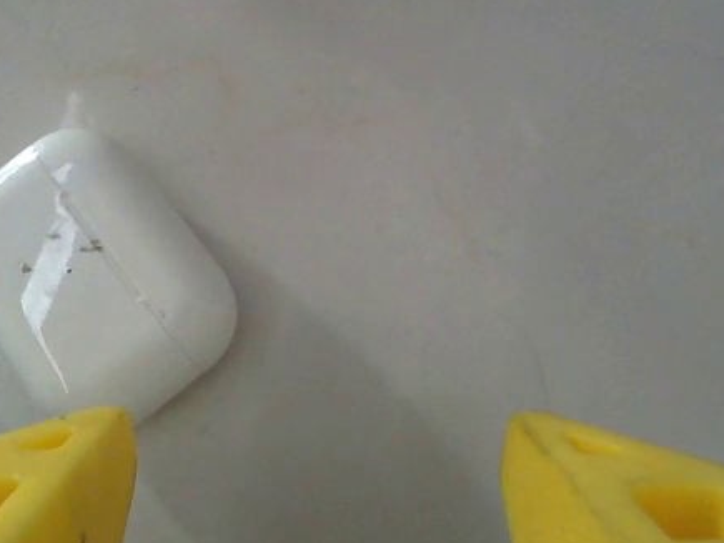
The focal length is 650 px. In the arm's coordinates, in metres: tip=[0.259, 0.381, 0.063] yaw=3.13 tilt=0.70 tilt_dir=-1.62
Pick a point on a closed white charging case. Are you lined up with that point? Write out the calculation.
Closed white charging case: at (90, 273)
Spot straight below the gripper: (308, 416)
Offset right in the image ≈ -0.044 m
Offset up in the image ≈ 0.027 m
Image right, in the arm's axes = (cos(yaw), sin(yaw)) = (cos(3.13), sin(3.13)) = (-1.000, 0.012)
Image up, in the arm's axes = (-sin(yaw), cos(yaw)) = (-0.012, -1.000)
Move = offset right · image right + offset up · image up = -0.044 · (-1.000, 0.012) + 0.027 · (-0.012, -1.000) = (0.044, -0.028) m
Goal = tip + move = (0.259, 0.381) + (0.044, -0.028) = (0.303, 0.353) m
Distance to move = √(0.044² + (-0.028)²) = 0.052 m
Lined up (within 0.02 m)? 0.052 ≥ 0.02, so no
